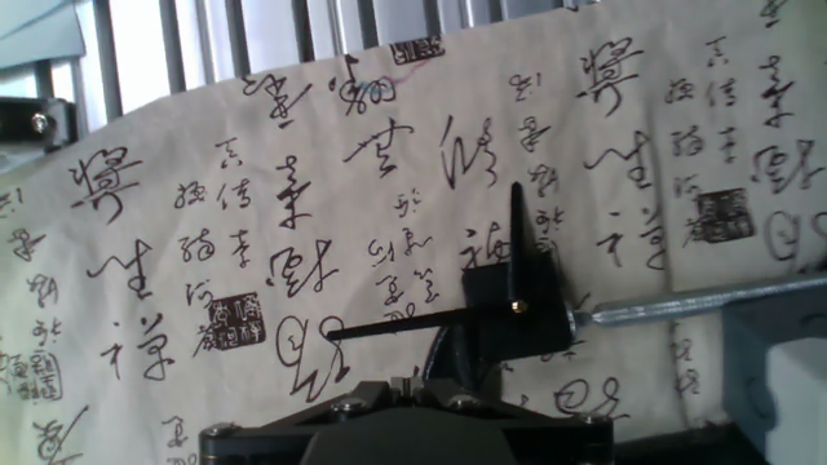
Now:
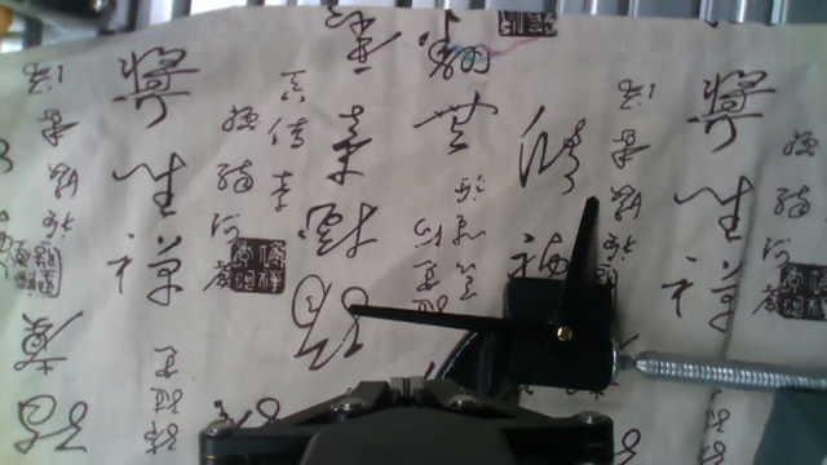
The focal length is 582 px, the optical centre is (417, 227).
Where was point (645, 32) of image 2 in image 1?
[519, 31]
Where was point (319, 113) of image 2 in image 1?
[258, 170]
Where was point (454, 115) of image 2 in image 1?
[376, 143]
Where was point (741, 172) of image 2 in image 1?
[634, 128]
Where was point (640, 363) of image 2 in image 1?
[595, 316]
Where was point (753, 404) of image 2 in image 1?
[708, 326]
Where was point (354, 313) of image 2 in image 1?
[334, 339]
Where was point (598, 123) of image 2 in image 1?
[502, 118]
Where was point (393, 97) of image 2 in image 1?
[319, 141]
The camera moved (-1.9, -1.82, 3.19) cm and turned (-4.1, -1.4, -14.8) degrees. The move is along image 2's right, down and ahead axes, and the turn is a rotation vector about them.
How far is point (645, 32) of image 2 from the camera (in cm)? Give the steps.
Same point in image 1: (519, 31)
Lens distortion: small
Corrected for the turn = (519, 31) rotated by (4.1, 1.4, 14.8) degrees = (590, 18)
Shift in x = 590 − 645 = -55 px
Pixels from centre = 590 − 417 = 173 px
Depth = (focal length × move right − pixels from centre × move ahead) / shift = (582 × (-1.9) − 173 × 3.19) / (-55) = (-1105.8 − 551.87) / (-55) = -1657.67 / (-55) = 30.1 cm
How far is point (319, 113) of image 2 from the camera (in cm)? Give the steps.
Same point in image 1: (258, 170)
Lens distortion: small
Corrected for the turn = (258, 170) rotated by (4.1, 1.4, 14.8) degrees = (296, 91)
Shift in x = 296 − 319 = -23 px
Pixels from centre = 296 − 417 = -121 px
Depth = (focal length × move right − pixels from centre × move ahead) / shift = (582 × (-1.9) − (-121) × 3.19) / (-23) = (-1105.8 − (-385.99)) / (-23) = -719.81 / (-23) = 31.3 cm
